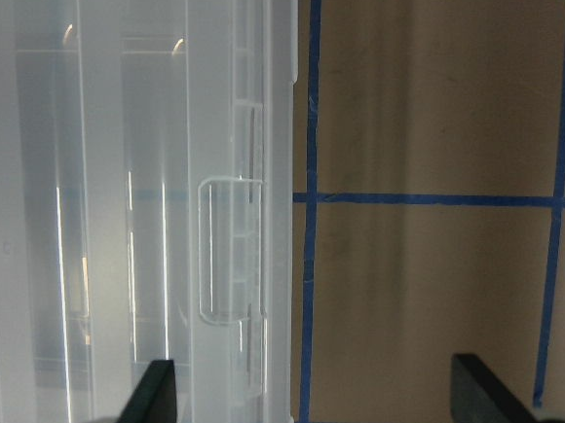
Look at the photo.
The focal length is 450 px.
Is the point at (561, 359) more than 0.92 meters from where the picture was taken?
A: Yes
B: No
B
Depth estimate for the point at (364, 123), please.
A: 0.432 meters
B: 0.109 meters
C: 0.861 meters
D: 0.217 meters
A
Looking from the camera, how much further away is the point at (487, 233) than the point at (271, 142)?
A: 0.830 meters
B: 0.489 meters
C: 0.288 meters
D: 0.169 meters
D
